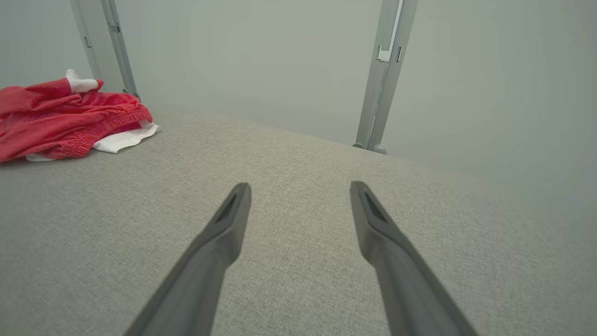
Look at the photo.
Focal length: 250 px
The garment at x=58, y=124 is how far from the camera? Tell me briefly.

It's roughly 31.0cm from the lens.

How far from the camera would you say the spot at x=102, y=230 is? Tell me briefly.

About 22.7cm from the camera.

What is the Euclidean distance between the spot at x=522, y=282 and the garment at x=58, y=124? Tell me briefly.

roughly 54.2cm

